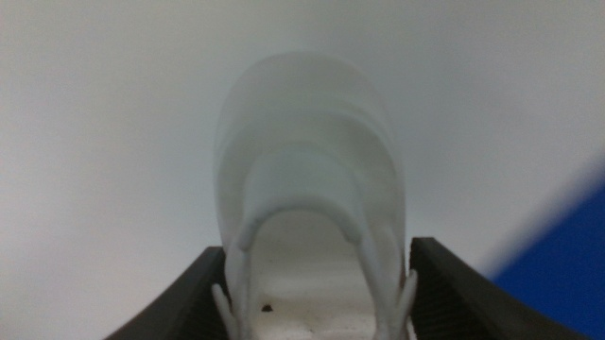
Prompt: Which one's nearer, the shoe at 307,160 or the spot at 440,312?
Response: the spot at 440,312

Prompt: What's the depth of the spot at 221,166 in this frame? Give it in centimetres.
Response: roughly 18.8 centimetres

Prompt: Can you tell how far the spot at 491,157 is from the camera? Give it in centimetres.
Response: roughly 19.5 centimetres

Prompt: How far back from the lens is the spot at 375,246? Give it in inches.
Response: roughly 6.8 inches

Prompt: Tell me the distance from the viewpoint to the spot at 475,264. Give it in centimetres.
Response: roughly 22.0 centimetres

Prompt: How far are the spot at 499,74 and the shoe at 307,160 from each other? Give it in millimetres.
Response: roughly 102 millimetres

